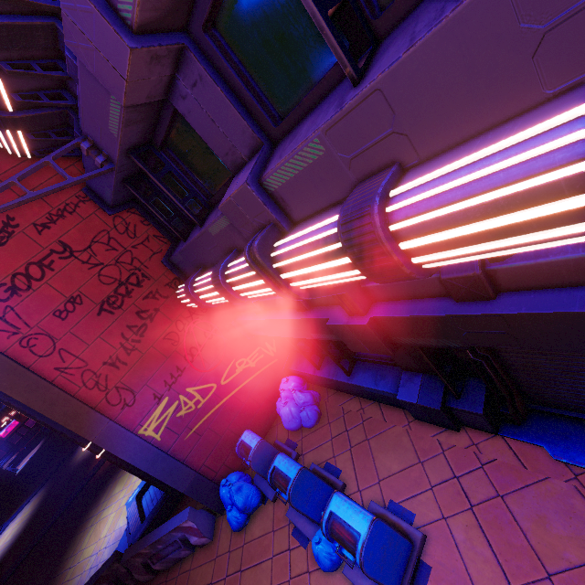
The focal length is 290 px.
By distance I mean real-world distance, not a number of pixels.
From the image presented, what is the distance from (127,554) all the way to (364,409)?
7.19 m

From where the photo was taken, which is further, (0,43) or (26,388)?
(26,388)

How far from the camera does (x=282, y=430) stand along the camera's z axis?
27.2 feet

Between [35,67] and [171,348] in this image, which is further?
[171,348]

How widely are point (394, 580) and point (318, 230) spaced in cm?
497

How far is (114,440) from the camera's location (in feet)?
21.0

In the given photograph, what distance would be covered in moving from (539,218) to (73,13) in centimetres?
421

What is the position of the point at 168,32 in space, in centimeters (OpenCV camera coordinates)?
(-123, -259, 291)

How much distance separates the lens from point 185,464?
23.7 feet

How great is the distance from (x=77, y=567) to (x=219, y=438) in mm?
8516

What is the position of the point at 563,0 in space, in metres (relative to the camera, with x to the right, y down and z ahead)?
(1.21, -1.30, 1.30)

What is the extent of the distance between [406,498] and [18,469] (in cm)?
4466

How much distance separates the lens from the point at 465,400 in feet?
15.7

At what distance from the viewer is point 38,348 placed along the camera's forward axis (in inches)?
235

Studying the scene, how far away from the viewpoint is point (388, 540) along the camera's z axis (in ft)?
13.5

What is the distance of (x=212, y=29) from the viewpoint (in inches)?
117

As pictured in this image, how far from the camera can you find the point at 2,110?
15.6ft

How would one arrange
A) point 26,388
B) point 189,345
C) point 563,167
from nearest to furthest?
1. point 563,167
2. point 26,388
3. point 189,345

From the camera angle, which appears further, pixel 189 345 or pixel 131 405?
pixel 189 345

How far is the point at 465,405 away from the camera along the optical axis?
477cm

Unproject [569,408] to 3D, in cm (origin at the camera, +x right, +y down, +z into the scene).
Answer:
(399, 166, 421)

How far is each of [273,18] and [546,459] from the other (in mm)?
6359

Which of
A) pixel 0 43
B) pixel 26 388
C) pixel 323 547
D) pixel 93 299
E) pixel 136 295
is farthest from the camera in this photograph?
pixel 136 295
